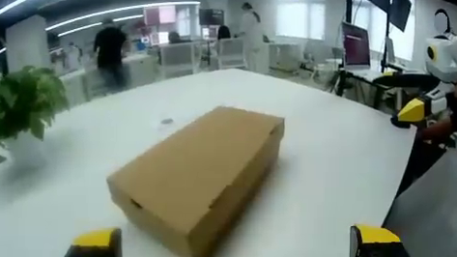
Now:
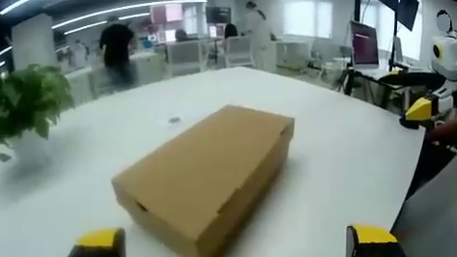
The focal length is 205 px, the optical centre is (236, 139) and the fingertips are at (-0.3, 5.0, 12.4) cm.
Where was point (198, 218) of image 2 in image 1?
[190, 213]
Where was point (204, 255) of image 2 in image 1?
[196, 250]
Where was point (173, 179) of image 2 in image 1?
[166, 176]
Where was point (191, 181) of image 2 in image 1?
[183, 178]
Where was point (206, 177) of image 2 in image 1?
[197, 174]
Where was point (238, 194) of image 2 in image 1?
[228, 191]
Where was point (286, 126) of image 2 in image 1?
[276, 125]
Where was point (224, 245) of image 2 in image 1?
[215, 242]
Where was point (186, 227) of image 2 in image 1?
[179, 222]
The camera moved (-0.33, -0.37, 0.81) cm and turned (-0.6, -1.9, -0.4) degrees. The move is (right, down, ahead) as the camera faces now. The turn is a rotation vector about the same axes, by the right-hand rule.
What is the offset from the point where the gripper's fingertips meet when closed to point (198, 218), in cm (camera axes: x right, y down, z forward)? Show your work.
Match in image 1: (190, 213)
Lens distortion: small
Corrected for the turn = (190, 213) rotated by (0.6, 1.9, 0.4) degrees = (197, 210)
Parallax in y = 210 − 218 = -8 px, too small to triangulate
Depth ≈ 19.2 cm
Right of the camera ≈ -3.8 cm
Down from the camera ≈ 7.9 cm
Offset = (right, down, depth) − fingertips = (-3.8, 7.9, 19.2) − (-0.3, 5.0, 12.4) = (-3.5, 2.9, 6.8) cm
Between the fingers? no
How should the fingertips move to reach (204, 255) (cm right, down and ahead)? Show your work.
Match in image 1: (196, 250)
Lens distortion: too large to triangulate
Depth ≈ 19.9 cm
Right of the camera ≈ -3.5 cm
Down from the camera ≈ 12.9 cm
Offset = (right, down, depth) − fingertips = (-3.5, 12.9, 19.9) − (-0.3, 5.0, 12.4) = (-3.2, 7.9, 7.5) cm
Between the fingers? no
